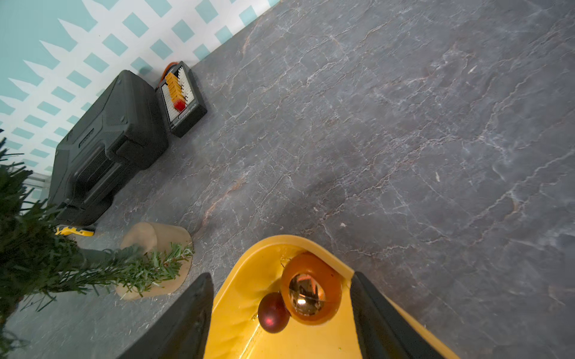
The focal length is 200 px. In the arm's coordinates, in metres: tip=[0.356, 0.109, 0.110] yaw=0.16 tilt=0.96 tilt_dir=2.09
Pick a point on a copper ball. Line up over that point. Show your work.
Copper ball: pixel (311, 289)
Going straight down, the gripper lands at: (321, 281)
Offset right in the picture ≈ -0.009 m
Offset up in the picture ≈ -0.005 m
Picture right, in the arm's axes = (cos(yaw), sin(yaw)) = (cos(0.16), sin(0.16)) = (0.987, 0.159)
Picture up, in the arm's axes = (-sin(yaw), cos(yaw)) = (-0.159, 0.987)
Move = offset right × picture right + offset up × picture up = -0.009 × (0.987, 0.159) + (-0.005) × (-0.159, 0.987) = (-0.008, -0.006) m
Goal = tip + move = (0.356, 0.109) + (-0.008, -0.006) = (0.348, 0.103) m
Distance to move = √((-0.008)² + (-0.006)²) = 0.010 m
Already lined up (within 0.02 m)? 0.010 < 0.02, so yes
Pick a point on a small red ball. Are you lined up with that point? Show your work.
Small red ball: pixel (273, 312)
Going straight down, the gripper lands at: (321, 281)
Offset right in the picture ≈ -0.047 m
Offset up in the picture ≈ -0.024 m
Picture right, in the arm's axes = (cos(yaw), sin(yaw)) = (cos(0.16), sin(0.16)) = (0.987, 0.159)
Picture up, in the arm's axes = (-sin(yaw), cos(yaw)) = (-0.159, 0.987)
Move = offset right × picture right + offset up × picture up = -0.047 × (0.987, 0.159) + (-0.024) × (-0.159, 0.987) = (-0.043, -0.031) m
Goal = tip + move = (0.356, 0.109) + (-0.043, -0.031) = (0.313, 0.078) m
Distance to move = √((-0.043)² + (-0.031)²) = 0.053 m
Lined up (within 0.02 m)? 0.053 ≥ 0.02, so no
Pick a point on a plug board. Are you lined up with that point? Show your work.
Plug board: pixel (182, 98)
Going straight down, the gripper lands at: (321, 281)
Offset right in the picture ≈ -0.236 m
Offset up in the picture ≈ 0.261 m
Picture right, in the arm's axes = (cos(yaw), sin(yaw)) = (cos(0.16), sin(0.16)) = (0.987, 0.159)
Picture up, in the arm's axes = (-sin(yaw), cos(yaw)) = (-0.159, 0.987)
Move = offset right × picture right + offset up × picture up = -0.236 × (0.987, 0.159) + 0.261 × (-0.159, 0.987) = (-0.274, 0.220) m
Goal = tip + move = (0.356, 0.109) + (-0.274, 0.220) = (0.082, 0.329) m
Distance to move = √((-0.274)² + 0.220²) = 0.351 m
Lined up (within 0.02 m)? 0.351 ≥ 0.02, so no
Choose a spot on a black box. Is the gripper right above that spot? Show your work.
Black box: pixel (105, 146)
Going straight down, the gripper lands at: (321, 281)
Offset right in the picture ≈ -0.325 m
Offset up in the picture ≈ 0.169 m
Picture right, in the arm's axes = (cos(yaw), sin(yaw)) = (cos(0.16), sin(0.16)) = (0.987, 0.159)
Picture up, in the arm's axes = (-sin(yaw), cos(yaw)) = (-0.159, 0.987)
Move = offset right × picture right + offset up × picture up = -0.325 × (0.987, 0.159) + 0.169 × (-0.159, 0.987) = (-0.348, 0.115) m
Goal = tip + move = (0.356, 0.109) + (-0.348, 0.115) = (0.008, 0.224) m
Distance to move = √((-0.348)² + 0.115²) = 0.367 m
Lined up (within 0.02 m)? 0.367 ≥ 0.02, so no
